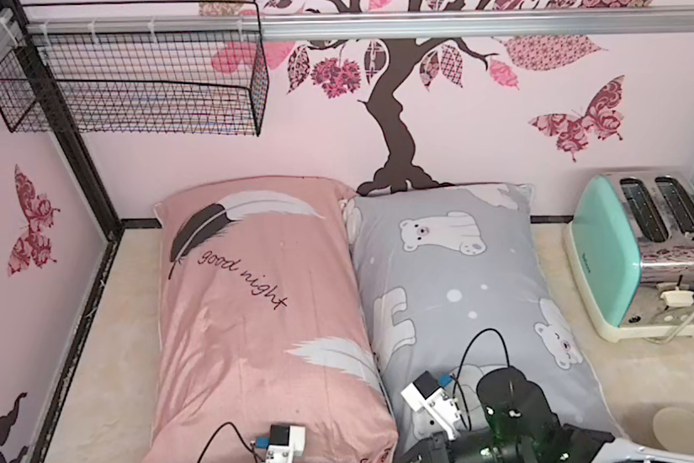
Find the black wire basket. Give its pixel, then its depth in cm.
(141, 73), 97.8 cm
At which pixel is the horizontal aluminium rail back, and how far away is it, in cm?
(155, 23), 92.7 cm
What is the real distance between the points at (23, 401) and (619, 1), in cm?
113.4
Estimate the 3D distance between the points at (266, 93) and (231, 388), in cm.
46.7
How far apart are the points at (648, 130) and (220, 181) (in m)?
0.828
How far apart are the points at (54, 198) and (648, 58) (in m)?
1.053
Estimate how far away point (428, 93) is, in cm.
108.3
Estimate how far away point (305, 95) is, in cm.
106.7
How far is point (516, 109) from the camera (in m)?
1.100
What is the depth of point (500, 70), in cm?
104.7
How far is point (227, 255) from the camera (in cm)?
98.0
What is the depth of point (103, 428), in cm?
95.9
